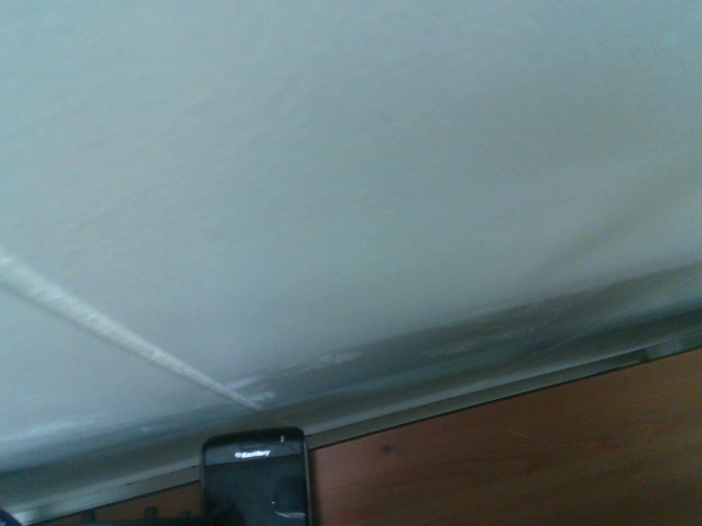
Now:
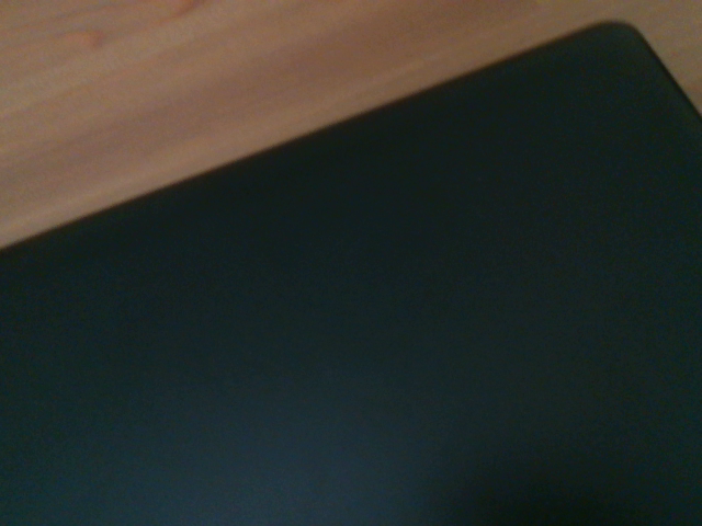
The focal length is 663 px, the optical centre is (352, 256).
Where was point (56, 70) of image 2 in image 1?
[448, 499]
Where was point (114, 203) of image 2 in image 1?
out of view
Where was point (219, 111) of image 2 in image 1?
out of view
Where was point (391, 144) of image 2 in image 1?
out of view
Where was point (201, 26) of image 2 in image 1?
[540, 483]
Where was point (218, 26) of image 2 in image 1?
[551, 485]
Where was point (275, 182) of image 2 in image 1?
out of view
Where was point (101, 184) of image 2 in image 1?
out of view
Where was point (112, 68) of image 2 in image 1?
[483, 503]
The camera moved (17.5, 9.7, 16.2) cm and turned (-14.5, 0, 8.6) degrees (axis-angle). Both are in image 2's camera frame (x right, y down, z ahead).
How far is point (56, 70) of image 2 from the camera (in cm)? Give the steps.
Same point in image 1: (448, 499)
Lens distortion: small
Corrected for the turn = (448, 499) rotated by (14.5, 0, -8.6) degrees = (464, 306)
Shift in x = 464 - 56 = 408 px
Pixels from centre = 464 - 352 = 112 px
Depth = (focal length · move right - pixels from centre · move ahead) / shift = (663 · 17.5 - 112 · 16.2) / 408 = (11602.5 - 1814.4) / 408 = 9788.1 / 408 = 24.0 cm
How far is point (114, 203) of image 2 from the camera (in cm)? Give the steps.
Same point in image 1: out of view, so can't triangulate
Estimated depth ≈ 24.3 cm
